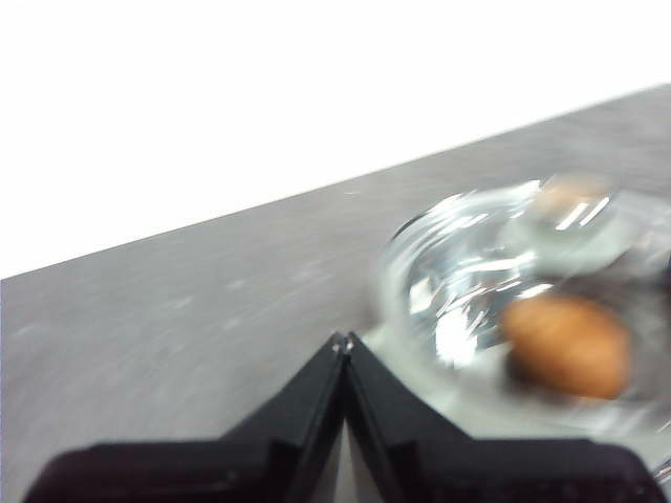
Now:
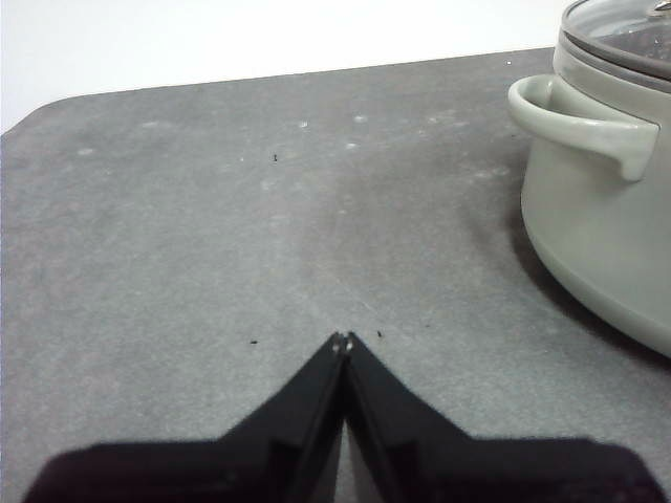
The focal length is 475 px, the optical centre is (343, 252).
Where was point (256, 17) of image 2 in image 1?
[115, 196]
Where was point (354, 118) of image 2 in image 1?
[230, 288]
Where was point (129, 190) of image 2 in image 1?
[18, 434]
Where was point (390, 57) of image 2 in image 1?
[251, 203]
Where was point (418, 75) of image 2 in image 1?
[280, 222]
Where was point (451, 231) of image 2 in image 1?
hidden
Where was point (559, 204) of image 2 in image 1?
hidden
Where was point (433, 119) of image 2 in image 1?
[300, 278]
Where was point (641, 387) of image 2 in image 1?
out of view
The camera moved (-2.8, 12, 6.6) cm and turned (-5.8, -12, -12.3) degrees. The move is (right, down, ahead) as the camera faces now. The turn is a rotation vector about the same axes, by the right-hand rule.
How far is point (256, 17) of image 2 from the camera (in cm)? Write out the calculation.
In image 1: (115, 196)
Lens distortion: small
Corrected for the turn = (115, 196) rotated by (5.8, 12, 12.3) degrees = (245, 117)
Parallax in y = 117 - 17 = 100 px
Pixels from centre = 117 - 252 = -135 px
Depth = (focal length × move down - pixels from centre × move ahead) / parallax = (475 × 12 - (-135) × 6.6) / 100 = (5700 - (-891)) / 100 = 6591 / 100 = 65.9 cm
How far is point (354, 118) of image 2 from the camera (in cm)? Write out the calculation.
In image 1: (230, 288)
Lens distortion: small
Corrected for the turn = (230, 288) rotated by (5.8, 12, 12.3) degrees = (331, 226)
Parallax in y = 226 - 118 = 108 px
Pixels from centre = 226 - 252 = -26 px
Depth = (focal length × move down - pixels from centre × move ahead) / parallax = (475 × 12 - (-26) × 6.6) / 108 = (5700 - (-171.6)) / 108 = 5871.6 / 108 = 54.4 cm
